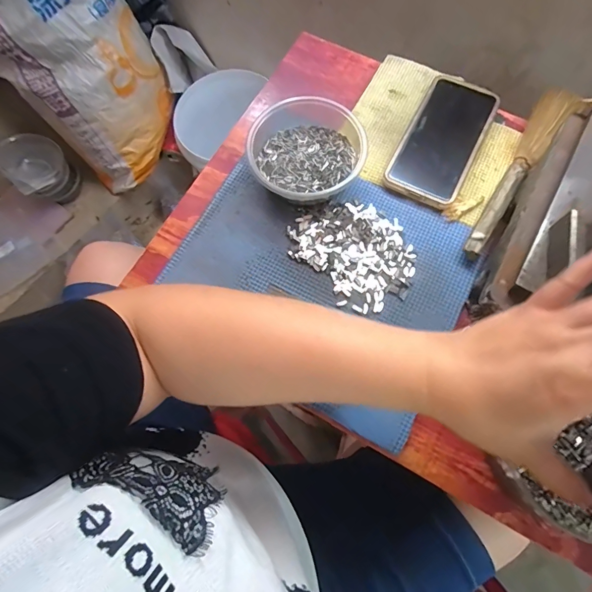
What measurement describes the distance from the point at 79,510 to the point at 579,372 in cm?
25.6

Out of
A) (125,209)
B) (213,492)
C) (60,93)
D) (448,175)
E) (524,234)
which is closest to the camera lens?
(213,492)

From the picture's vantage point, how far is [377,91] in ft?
1.504

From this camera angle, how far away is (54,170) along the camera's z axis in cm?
96.7

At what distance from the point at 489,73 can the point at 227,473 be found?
0.647 m

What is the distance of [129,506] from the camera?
0.205m

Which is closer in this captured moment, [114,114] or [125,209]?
[114,114]

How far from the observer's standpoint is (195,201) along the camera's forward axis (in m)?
0.433

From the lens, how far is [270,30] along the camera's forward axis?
869mm

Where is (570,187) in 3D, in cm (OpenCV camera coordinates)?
(22.3, -8.8, 31.9)

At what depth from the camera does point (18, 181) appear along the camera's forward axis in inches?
35.59

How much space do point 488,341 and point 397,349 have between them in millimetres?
55

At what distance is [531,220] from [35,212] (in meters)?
1.102

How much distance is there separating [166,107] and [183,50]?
157 mm

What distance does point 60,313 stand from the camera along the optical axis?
9.92 inches

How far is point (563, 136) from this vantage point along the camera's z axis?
353mm

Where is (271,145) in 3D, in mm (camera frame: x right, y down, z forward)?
(-26, -158, 413)

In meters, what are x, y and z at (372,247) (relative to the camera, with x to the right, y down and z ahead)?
(0.075, -0.048, 0.386)

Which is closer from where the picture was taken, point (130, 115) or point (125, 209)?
point (130, 115)

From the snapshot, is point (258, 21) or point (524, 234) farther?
point (258, 21)

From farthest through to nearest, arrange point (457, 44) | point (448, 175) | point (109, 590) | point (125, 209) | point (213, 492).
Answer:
point (125, 209)
point (457, 44)
point (448, 175)
point (213, 492)
point (109, 590)

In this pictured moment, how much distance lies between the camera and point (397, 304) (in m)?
0.374

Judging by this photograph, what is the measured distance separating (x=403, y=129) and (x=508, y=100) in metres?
0.271
